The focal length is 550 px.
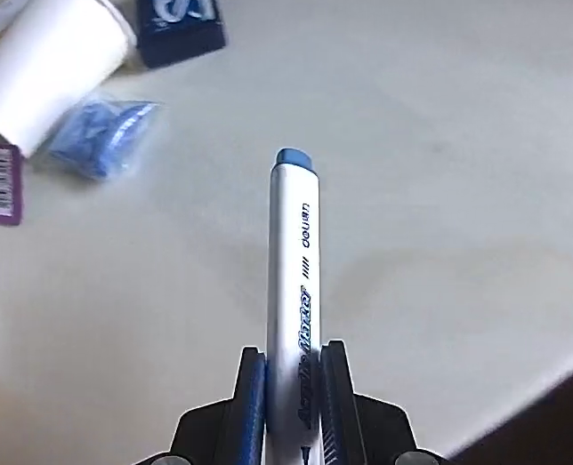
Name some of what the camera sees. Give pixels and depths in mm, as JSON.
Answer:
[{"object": "marker", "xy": [292, 326], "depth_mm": 120}]

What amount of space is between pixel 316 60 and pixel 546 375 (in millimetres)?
193

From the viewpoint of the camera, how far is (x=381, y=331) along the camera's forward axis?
0.633ft

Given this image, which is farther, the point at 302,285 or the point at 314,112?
the point at 314,112

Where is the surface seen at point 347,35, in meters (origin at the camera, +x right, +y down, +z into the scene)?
(0.033, -0.109, 0.287)

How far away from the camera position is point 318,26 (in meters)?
0.30

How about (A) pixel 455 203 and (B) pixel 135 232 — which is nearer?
(A) pixel 455 203

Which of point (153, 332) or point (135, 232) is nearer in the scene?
point (153, 332)

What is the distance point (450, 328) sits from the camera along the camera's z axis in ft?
0.62

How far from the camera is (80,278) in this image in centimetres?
23.1

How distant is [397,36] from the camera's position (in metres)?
0.28

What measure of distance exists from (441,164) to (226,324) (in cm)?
11.3

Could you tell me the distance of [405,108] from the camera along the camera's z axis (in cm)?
24.9

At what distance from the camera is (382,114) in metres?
0.25

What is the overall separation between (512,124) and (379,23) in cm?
10.2

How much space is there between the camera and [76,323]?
21.9 cm

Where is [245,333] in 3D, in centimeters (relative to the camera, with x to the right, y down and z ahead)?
(-1.6, 3.8, 20.2)
